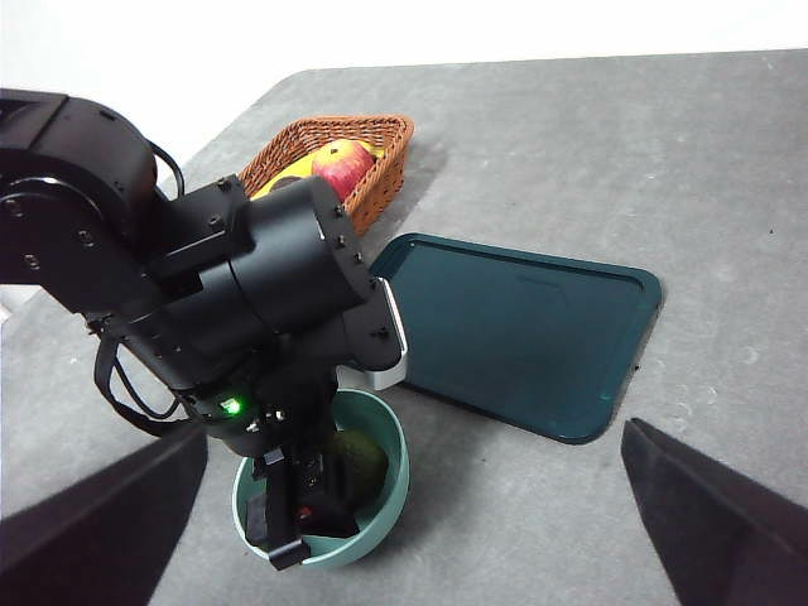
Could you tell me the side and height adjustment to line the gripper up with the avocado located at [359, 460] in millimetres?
Approximately 35 mm left and 152 mm down.
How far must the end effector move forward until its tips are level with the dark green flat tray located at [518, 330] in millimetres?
Around 317 mm forward.
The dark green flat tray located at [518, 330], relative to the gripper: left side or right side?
Looks like right.
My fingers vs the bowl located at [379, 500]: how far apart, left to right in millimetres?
Probably 23 mm left.
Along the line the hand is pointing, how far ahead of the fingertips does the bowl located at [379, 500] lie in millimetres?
The bowl located at [379, 500] is 198 mm ahead.
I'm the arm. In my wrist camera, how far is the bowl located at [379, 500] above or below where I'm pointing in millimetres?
It's 186 mm down.
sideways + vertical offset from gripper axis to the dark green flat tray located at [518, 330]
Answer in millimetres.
Move the gripper 84 mm right and 117 mm down.
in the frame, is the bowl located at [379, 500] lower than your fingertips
Yes.
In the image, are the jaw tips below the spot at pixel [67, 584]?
No.
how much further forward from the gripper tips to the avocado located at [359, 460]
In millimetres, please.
Something like 195 mm.
